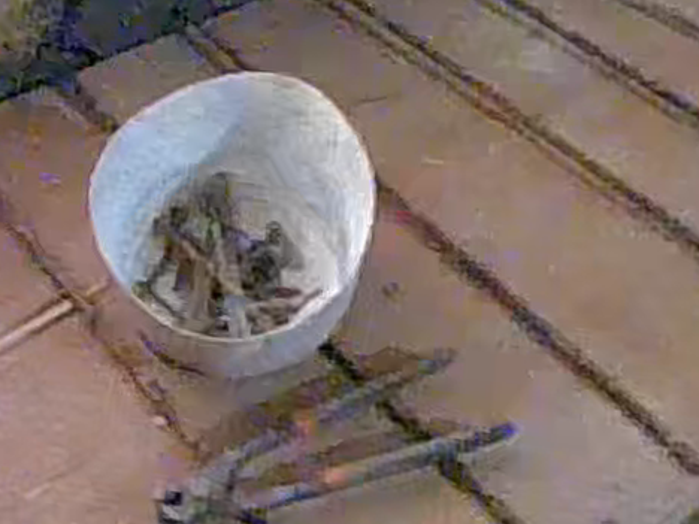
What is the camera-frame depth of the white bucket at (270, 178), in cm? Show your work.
Edge pixels: (237, 71), (236, 378)
True size parallel to the image plane ~ 20.9 cm
Apparent size = sqrt((237 - 236)**2 + (378 - 71)**2) = 307 px
Focal length ~ 1100 px
Distance = focal length * true size / apparent size = 1100 * 20.9 / 307 = 74.9 cm
